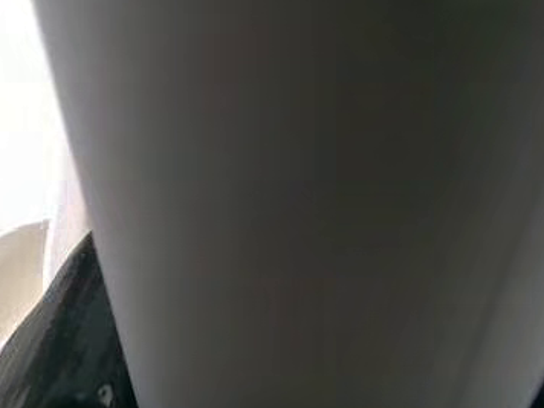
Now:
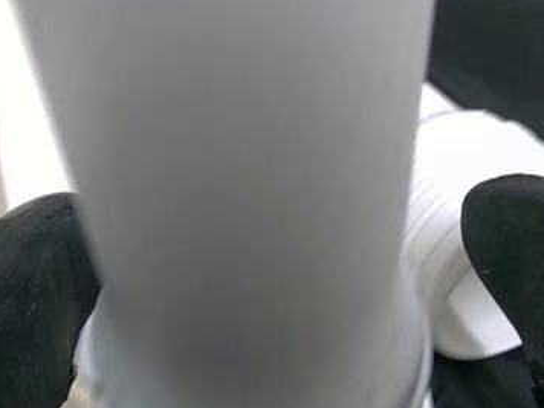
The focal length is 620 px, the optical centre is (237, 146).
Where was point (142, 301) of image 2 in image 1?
out of view
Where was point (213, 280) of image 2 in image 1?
out of view
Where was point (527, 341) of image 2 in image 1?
on the gripper
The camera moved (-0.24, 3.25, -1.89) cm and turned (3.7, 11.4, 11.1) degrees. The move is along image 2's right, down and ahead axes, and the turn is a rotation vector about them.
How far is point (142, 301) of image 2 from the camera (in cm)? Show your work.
In image 1: out of view, so can't triangulate
Estimated depth ≈ 6.9 cm
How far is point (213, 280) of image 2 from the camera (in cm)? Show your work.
In image 1: out of view, so can't triangulate
Estimated depth ≈ 6.3 cm
